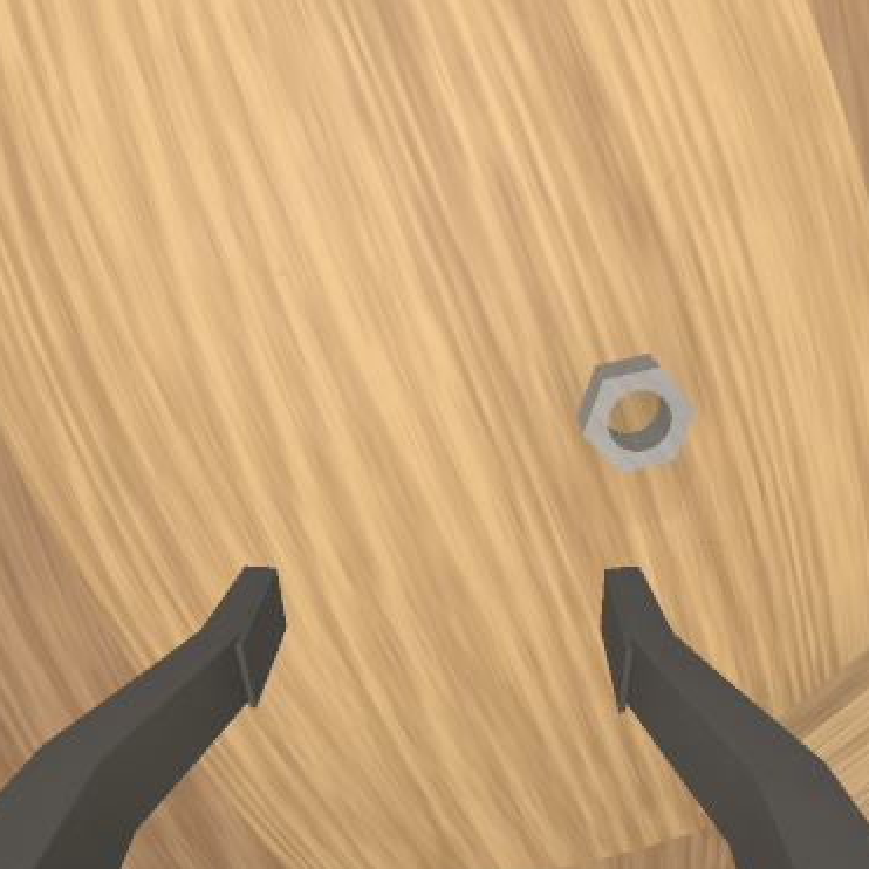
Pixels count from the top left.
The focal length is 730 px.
Operator question: is the nut to the gripper's left in this view? (Y/N) N
I need to line up with the surface at (x=488, y=331). How far sideways, in millimeters? Leave out the unit. Positive means right. 10
Is the surface at (x=488, y=331) beyond where the jaws end up after a 40 millimeters advance along their pointing direction? (Y/N) Y
Aligning with the surface at (x=694, y=322). Lateral correction? Vertical correction, in millimeters? Leave out the unit. Positive means right and up. (79, 33)
Homework: in the wrist camera image, how far above or below the gripper axis is the surface at (x=488, y=331), in millimeters? Leave out the unit. Use signs: + is up. 29
Quick check: fingertips to the nut, along the approach axis, how far, in millimeters? Leave out the unit. 96
